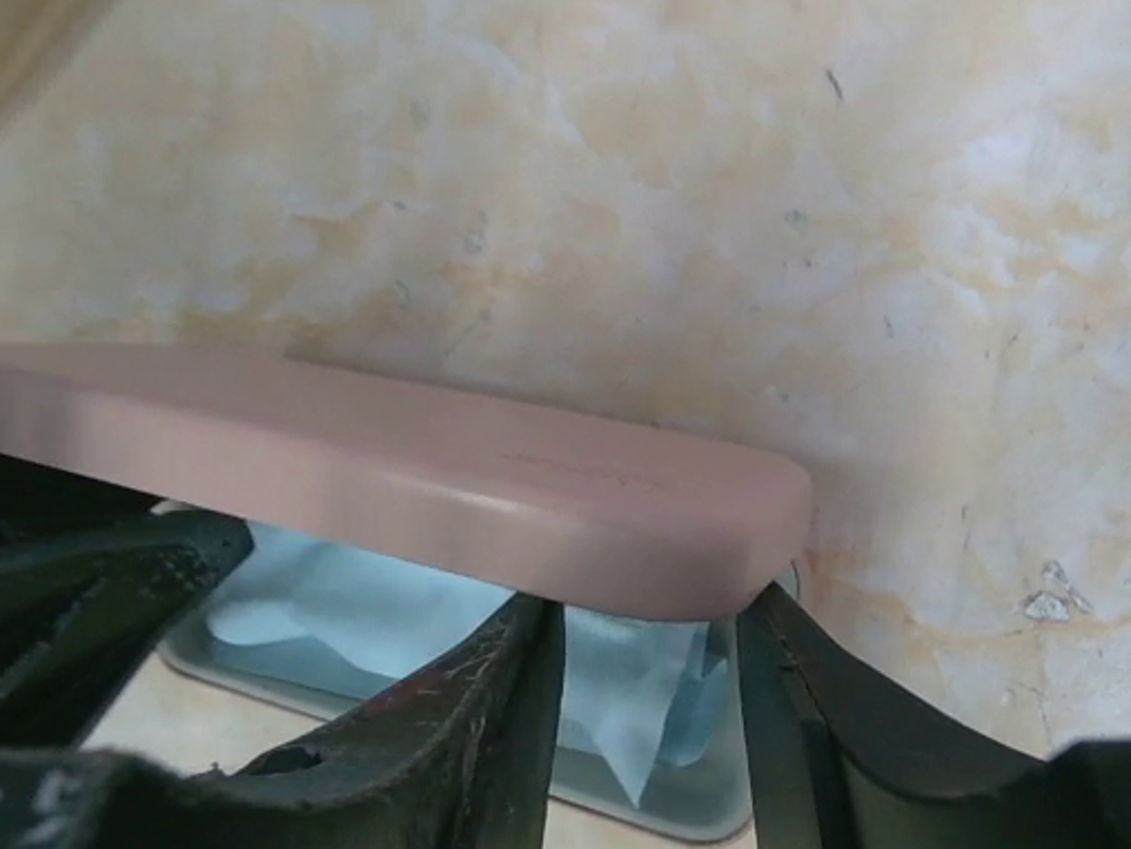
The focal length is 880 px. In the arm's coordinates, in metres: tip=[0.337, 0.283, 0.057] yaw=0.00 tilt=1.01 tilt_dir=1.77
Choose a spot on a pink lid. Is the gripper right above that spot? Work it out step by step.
Pink lid: at (575, 509)
Where the gripper would land: (654, 591)
Gap right in the picture: about 0.001 m
Gap up in the picture: about 0.012 m
Picture right, in the arm's axes = (cos(yaw), sin(yaw)) = (cos(0.00), sin(0.00)) = (1.000, 0.000)
Picture up, in the arm's axes = (-sin(yaw), cos(yaw)) = (0.000, 1.000)
Move = gap right * picture right + gap up * picture up = 0.001 * (1.000, 0.000) + 0.012 * (0.000, 1.000) = (0.001, 0.012) m
Goal = tip + move = (0.337, 0.283) + (0.001, 0.012) = (0.338, 0.295) m
Length of the move = sqrt(0.001^2 + 0.012^2) = 0.012 m
Lined up (within 0.02 m)? 0.012 < 0.02, so yes
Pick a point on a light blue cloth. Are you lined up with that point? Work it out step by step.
Light blue cloth: at (644, 689)
Where the gripper would land: (654, 591)
Gap right in the picture: about -0.011 m
Gap up in the picture: about -0.020 m
Picture right, in the arm's axes = (cos(yaw), sin(yaw)) = (cos(0.00), sin(0.00)) = (1.000, 0.000)
Picture up, in the arm's axes = (-sin(yaw), cos(yaw)) = (0.000, 1.000)
Move = gap right * picture right + gap up * picture up = -0.011 * (1.000, 0.000) + (-0.020) * (0.000, 1.000) = (-0.011, -0.020) m
Goal = tip + move = (0.337, 0.283) + (-0.011, -0.020) = (0.326, 0.263) m
Length of the move = sqrt((-0.011)^2 + (-0.020)^2) = 0.023 m
Lined up (within 0.02 m)? 0.023 >= 0.02, so no
